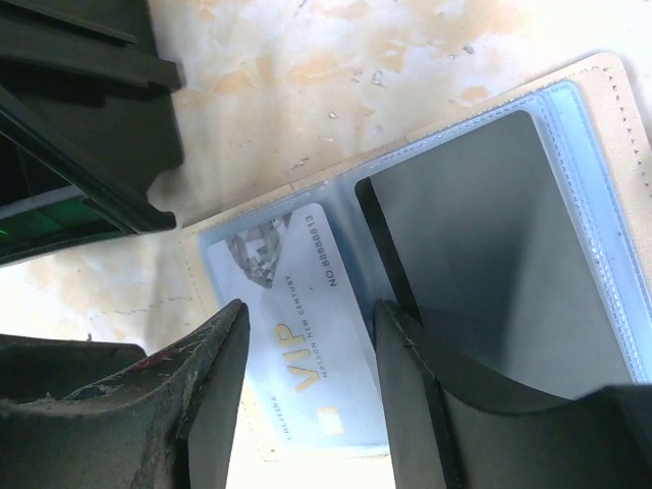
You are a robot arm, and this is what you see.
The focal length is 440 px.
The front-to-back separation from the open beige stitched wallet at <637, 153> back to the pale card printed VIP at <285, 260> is 3.6 centimetres.
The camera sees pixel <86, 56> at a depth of 13.1 centimetres.
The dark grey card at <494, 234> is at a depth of 12.8 centimetres.
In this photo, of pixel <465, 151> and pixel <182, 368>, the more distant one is pixel <465, 151>.
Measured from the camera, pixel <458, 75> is 13.2 centimetres away.
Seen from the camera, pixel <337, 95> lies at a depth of 14.8 centimetres.
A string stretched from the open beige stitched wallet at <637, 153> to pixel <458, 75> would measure 5.3 centimetres.
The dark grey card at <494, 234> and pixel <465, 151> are 2.6 centimetres apart.
